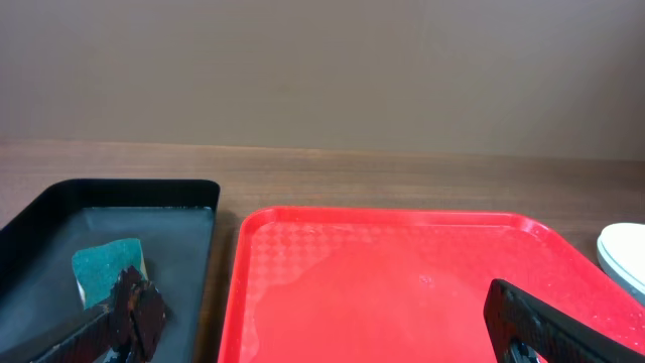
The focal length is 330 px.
Query: Would the gripper have to move left or right to meet the sponge seen at (99, 262)?
Result: left
Query: Would the gripper have to move left or right to meet the tray seen at (361, 281)?
Result: right
Query: Still short of the sponge seen at (99, 262) after the jaws advance 200 millimeters straight ahead?
Result: no
Query: The tray seen at (361, 281): how far in front of the fingers, along the direction the hand points? Measure in millimeters.
Result: 186
